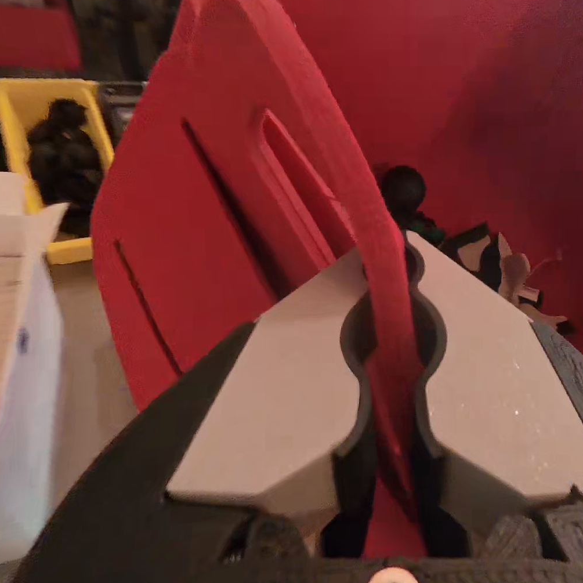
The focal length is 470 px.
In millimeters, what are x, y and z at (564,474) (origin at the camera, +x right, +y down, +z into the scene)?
(39, 26, 60)

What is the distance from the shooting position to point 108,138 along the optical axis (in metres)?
0.788

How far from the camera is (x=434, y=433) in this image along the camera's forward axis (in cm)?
7.0

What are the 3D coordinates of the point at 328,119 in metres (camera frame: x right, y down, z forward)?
(0.010, -0.039, 0.106)

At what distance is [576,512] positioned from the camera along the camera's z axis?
56 millimetres

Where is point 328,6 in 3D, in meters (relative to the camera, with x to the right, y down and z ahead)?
(0.021, -0.142, 0.230)

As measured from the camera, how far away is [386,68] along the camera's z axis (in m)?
0.295

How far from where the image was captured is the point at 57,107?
79.5cm

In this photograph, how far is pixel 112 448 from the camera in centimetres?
7.9

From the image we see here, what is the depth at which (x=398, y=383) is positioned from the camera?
11.0cm

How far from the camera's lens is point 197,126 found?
158 millimetres

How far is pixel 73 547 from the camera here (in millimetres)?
67

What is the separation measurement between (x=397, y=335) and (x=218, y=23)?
9.3 centimetres
